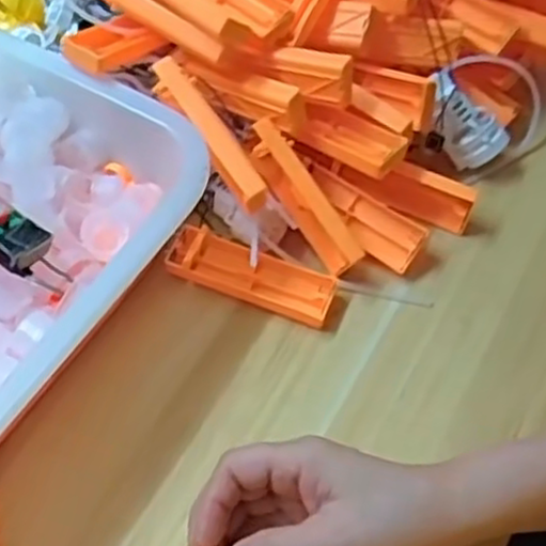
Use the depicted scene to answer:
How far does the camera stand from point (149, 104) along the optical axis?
1.672ft

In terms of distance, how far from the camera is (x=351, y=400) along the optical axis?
0.50 metres

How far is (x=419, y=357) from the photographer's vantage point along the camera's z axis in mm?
517

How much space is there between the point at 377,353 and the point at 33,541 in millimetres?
235

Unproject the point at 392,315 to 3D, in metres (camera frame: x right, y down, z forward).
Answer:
(0.076, 0.028, 0.529)

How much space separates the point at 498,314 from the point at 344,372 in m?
0.11

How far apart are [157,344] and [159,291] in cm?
3.7

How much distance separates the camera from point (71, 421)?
49.4 cm

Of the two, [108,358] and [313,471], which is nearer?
[313,471]

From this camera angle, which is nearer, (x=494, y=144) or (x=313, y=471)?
(x=313, y=471)

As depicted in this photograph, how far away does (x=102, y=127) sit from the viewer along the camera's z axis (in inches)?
20.89

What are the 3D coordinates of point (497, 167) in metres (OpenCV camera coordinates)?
(0.159, -0.075, 0.594)

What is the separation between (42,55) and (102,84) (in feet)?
0.18

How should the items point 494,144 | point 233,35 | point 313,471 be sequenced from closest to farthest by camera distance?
point 313,471, point 233,35, point 494,144

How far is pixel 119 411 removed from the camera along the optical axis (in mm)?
501

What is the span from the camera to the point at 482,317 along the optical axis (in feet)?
1.76

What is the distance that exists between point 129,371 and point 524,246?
0.917ft

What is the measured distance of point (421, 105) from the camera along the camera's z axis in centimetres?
54.1

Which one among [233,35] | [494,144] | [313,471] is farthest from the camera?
[494,144]

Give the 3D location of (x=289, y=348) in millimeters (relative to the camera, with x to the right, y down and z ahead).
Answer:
(9, 48, 514)

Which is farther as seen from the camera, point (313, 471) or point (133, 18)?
point (133, 18)

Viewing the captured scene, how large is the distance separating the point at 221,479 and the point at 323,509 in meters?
0.05

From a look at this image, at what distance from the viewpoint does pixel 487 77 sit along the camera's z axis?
0.59 metres
